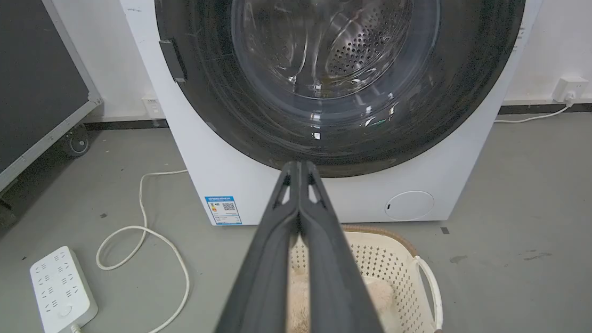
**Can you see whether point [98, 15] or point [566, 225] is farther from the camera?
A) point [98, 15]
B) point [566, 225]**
A) point [98, 15]

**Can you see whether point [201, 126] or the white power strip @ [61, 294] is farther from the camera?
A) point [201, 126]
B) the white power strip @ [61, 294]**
B) the white power strip @ [61, 294]

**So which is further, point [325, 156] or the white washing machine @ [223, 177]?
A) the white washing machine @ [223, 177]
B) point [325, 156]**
A) the white washing machine @ [223, 177]

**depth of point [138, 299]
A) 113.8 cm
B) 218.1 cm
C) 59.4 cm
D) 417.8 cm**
C) 59.4 cm

